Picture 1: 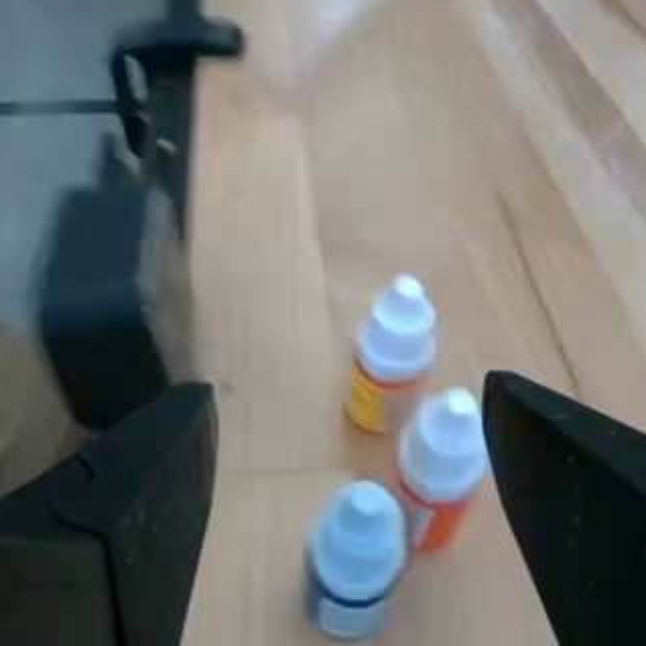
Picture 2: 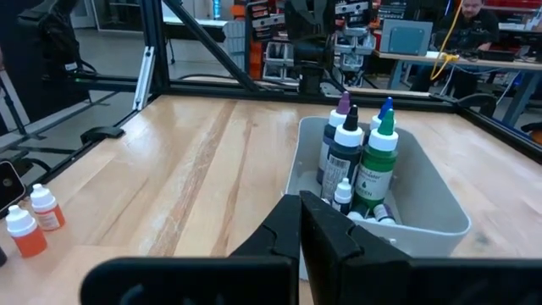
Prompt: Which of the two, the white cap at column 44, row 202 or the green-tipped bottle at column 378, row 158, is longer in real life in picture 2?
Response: The green-tipped bottle

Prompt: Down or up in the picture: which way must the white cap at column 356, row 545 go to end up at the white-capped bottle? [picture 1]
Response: Up

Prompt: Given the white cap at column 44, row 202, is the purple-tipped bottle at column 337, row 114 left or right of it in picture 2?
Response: Right

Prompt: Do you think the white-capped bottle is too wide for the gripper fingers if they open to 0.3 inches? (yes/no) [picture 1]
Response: Yes

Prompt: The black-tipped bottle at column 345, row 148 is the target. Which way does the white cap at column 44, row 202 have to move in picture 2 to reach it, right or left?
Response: Right

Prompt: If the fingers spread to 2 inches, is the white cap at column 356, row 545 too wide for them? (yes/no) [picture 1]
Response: No

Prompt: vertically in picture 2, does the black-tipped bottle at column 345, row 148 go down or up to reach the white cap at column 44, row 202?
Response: Down

